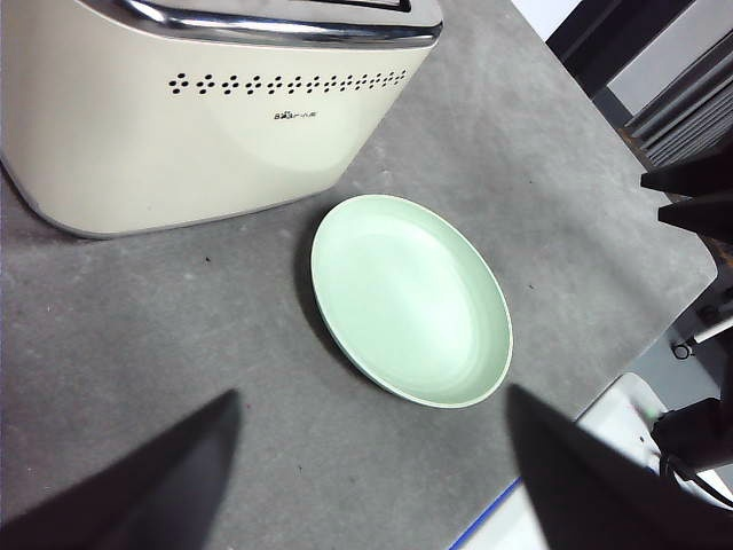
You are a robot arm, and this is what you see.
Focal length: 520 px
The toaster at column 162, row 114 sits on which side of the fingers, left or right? Compared with the jaws, the toaster at column 162, row 114 is off to the left.
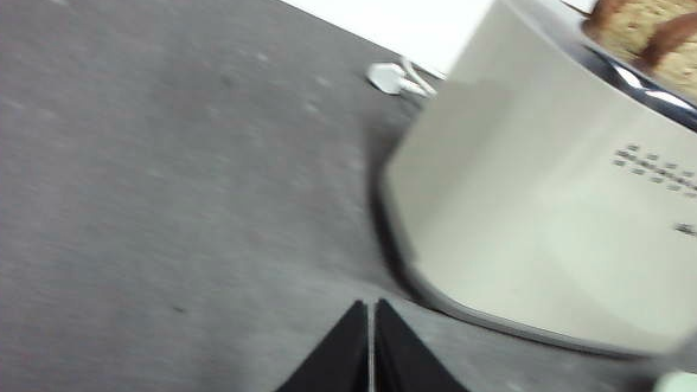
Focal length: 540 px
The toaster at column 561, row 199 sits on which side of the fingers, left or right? Compared with the jaws, the toaster at column 561, row 199 is off to the right.
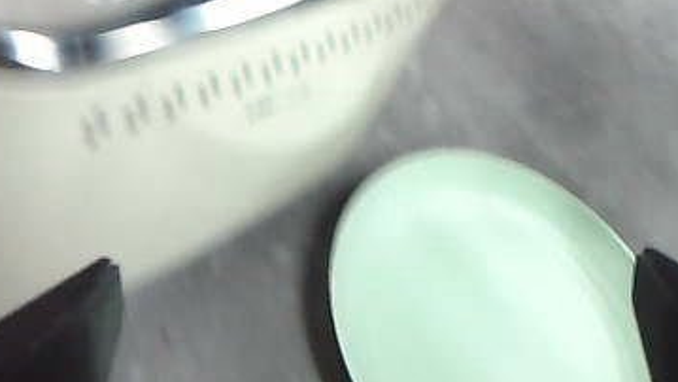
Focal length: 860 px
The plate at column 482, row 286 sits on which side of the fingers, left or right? Compared with the jaws, the plate at column 482, row 286 is off to the right.
